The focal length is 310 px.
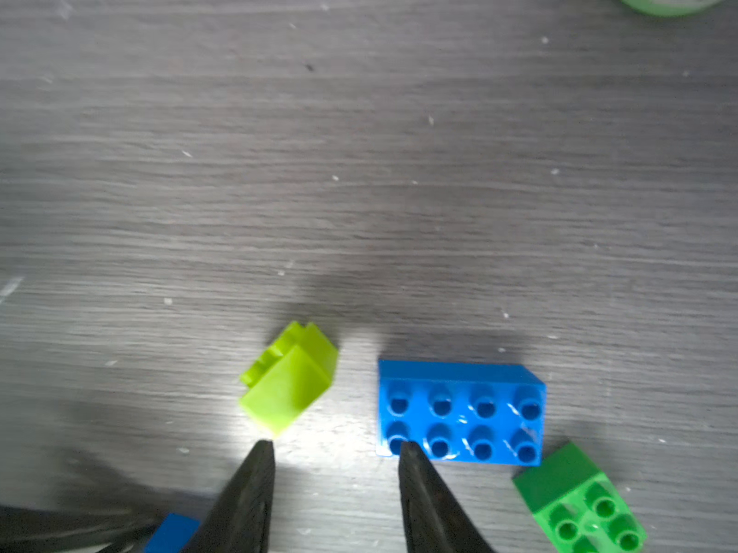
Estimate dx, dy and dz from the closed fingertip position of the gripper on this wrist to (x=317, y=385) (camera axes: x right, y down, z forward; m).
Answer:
(-0.013, -0.013, 0.021)

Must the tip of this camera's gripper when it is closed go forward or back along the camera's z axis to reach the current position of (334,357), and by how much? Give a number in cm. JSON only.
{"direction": "forward", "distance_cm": 3.9}

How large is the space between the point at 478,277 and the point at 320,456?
106 millimetres

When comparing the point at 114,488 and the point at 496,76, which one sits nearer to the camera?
the point at 496,76

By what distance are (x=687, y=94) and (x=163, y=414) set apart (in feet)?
0.840

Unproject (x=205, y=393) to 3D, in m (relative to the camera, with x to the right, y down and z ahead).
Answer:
(-0.079, 0.052, 0.143)

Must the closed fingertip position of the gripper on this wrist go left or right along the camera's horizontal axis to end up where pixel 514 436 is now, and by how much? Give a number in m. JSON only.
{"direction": "right", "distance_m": 0.062}

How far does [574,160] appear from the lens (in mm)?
131

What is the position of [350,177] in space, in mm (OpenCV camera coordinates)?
(-8, -39, 132)

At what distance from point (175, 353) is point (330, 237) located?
90 millimetres

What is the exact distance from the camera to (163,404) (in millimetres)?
143

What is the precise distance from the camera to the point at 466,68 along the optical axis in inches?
5.00

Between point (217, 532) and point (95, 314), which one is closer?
point (217, 532)

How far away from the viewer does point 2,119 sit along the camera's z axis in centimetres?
12.9

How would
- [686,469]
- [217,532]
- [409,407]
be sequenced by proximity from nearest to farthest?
1. [217,532]
2. [409,407]
3. [686,469]

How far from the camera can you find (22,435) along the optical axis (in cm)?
14.6

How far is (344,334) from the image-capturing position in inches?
5.47

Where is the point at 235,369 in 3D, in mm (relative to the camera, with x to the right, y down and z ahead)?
(-64, 41, 141)

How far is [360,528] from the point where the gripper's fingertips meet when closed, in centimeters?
8.4

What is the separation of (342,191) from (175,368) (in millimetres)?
111

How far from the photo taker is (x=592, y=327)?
138mm

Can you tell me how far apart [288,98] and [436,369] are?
122mm

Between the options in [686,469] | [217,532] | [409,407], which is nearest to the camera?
[217,532]

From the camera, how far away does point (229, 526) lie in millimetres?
60

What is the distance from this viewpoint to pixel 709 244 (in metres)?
0.135

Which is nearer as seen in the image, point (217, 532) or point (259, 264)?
point (217, 532)

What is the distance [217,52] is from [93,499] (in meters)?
0.212
